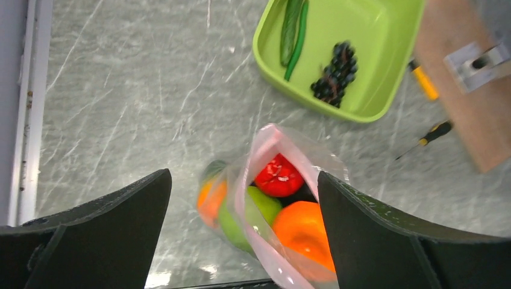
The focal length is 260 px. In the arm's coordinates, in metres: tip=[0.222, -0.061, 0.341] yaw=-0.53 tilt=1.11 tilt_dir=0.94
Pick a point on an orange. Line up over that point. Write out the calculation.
Orange: pixel (299, 226)
Spot straight below the gripper: (213, 193)
Gap right in the picture ≈ 0.074 m
Gap up in the picture ≈ -0.037 m
Picture right, in the arm's axes = (cos(yaw), sin(yaw)) = (cos(-0.53), sin(-0.53)) = (0.863, -0.506)
Picture up, in the arm's axes = (-sin(yaw), cos(yaw)) = (0.506, 0.863)
Move = gap right · picture right + gap up · picture up = 0.074 · (0.863, -0.506) + (-0.037) · (0.506, 0.863) = (0.045, -0.069) m
Goal = tip + move = (0.222, -0.061) + (0.045, -0.069) = (0.267, -0.130) m
Distance to move = √(0.045² + (-0.069)²) = 0.082 m
Lined up before the move (within 0.02 m)? 0.082 ≥ 0.02, so no
